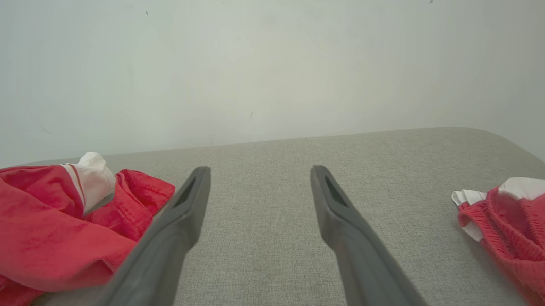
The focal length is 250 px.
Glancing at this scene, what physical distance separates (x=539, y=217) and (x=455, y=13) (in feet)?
1.414

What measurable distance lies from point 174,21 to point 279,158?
0.363 m

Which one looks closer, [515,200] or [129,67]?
[515,200]

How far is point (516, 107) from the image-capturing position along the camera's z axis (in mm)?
542

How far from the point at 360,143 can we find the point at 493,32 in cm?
36.4

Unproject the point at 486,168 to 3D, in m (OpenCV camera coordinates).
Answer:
(0.280, 0.021, 0.328)

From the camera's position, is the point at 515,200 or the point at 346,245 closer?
the point at 346,245

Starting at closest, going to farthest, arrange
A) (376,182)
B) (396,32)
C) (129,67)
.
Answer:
(376,182) < (396,32) < (129,67)

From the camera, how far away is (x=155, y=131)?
24.75 inches

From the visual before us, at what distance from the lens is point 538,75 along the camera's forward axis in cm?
50.4

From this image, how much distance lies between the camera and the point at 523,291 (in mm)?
188

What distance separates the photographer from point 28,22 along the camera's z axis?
0.514 meters

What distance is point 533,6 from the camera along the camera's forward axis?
44.5 centimetres

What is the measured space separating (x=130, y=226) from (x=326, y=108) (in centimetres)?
45.8

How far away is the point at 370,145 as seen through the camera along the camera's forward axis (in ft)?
1.330

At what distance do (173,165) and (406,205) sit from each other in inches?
13.21

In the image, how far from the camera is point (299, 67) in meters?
0.535

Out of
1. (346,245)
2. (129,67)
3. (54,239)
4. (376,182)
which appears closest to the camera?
(346,245)

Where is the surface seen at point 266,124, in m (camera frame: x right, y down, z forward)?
(-0.015, -0.069, 0.605)

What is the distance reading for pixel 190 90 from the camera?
572 mm

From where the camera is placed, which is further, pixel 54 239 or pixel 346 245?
pixel 54 239

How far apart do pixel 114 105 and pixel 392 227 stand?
63.9cm

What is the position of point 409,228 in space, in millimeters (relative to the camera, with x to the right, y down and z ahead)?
(136, 75, 253)
